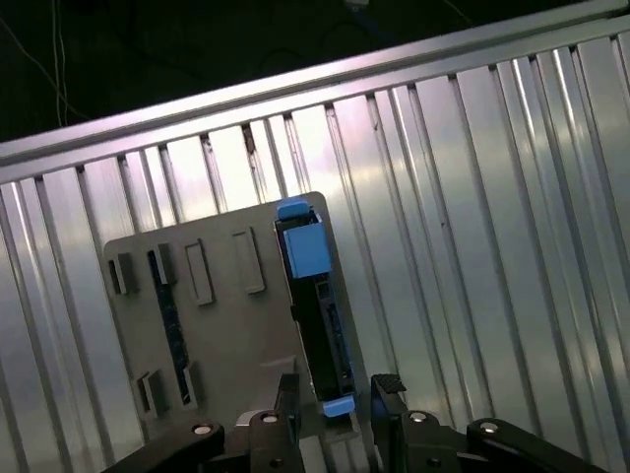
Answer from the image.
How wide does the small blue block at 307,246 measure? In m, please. 0.02 m
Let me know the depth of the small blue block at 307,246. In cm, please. 20 cm
